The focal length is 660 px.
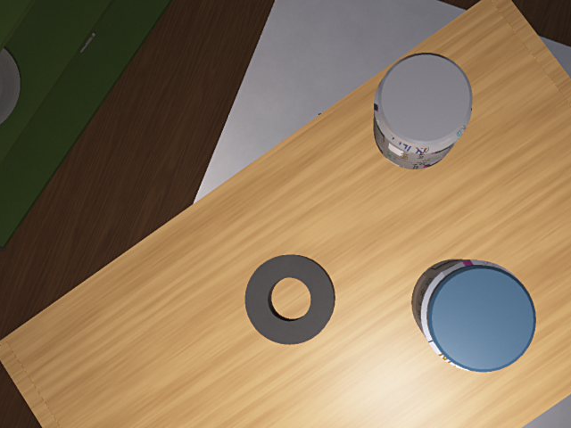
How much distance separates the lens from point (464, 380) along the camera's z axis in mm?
483

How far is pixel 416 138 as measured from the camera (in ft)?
1.295

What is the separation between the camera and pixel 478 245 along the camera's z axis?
1.599 feet

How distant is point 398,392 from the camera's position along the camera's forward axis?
48.9 cm

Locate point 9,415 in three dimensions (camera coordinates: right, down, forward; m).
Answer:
(-0.784, 0.575, 1.912)

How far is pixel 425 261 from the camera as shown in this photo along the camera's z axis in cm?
49.2

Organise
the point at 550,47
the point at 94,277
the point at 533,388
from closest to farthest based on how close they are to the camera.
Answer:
the point at 533,388 → the point at 94,277 → the point at 550,47

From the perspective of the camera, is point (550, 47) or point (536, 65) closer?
point (536, 65)

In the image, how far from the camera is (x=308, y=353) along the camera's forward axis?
0.499m

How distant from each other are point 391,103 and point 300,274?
15.1 centimetres

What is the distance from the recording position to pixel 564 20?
1775 millimetres

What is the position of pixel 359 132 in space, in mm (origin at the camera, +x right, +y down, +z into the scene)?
(57, -63, 504)

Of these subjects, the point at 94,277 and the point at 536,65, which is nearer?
the point at 536,65

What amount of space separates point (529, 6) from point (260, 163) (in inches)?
61.01

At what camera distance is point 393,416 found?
1.601 ft

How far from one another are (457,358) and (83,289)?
302mm

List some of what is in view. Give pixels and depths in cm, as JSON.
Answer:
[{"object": "jar", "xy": [474, 314], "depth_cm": 36.7}]

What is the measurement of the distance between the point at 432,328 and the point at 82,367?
29.1 cm
